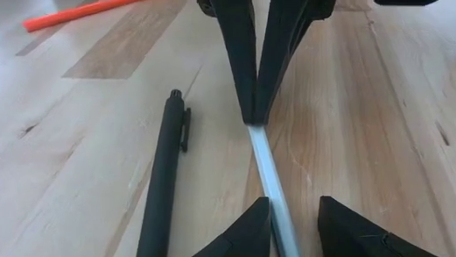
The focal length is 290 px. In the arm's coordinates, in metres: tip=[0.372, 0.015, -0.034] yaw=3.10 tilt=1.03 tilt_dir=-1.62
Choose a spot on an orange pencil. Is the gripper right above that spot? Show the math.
Orange pencil: at (37, 23)
Where the gripper would land: (296, 207)
Error right in the picture ≈ -0.179 m
Error up in the picture ≈ 0.150 m
Picture right, in the arm's axes = (cos(yaw), sin(yaw)) = (cos(3.10), sin(3.10)) = (-0.999, 0.042)
Picture up, in the arm's axes = (-sin(yaw), cos(yaw)) = (-0.042, -0.999)
Move = error right · picture right + error up · picture up = -0.179 · (-0.999, 0.042) + 0.150 · (-0.042, -0.999) = (0.173, -0.157) m
Goal = tip + move = (0.372, 0.015) + (0.173, -0.157) = (0.545, -0.142) m
Length of the move = √(0.173² + (-0.157)²) = 0.234 m
Lined up (within 0.02 m)? 0.234 ≥ 0.02, so no
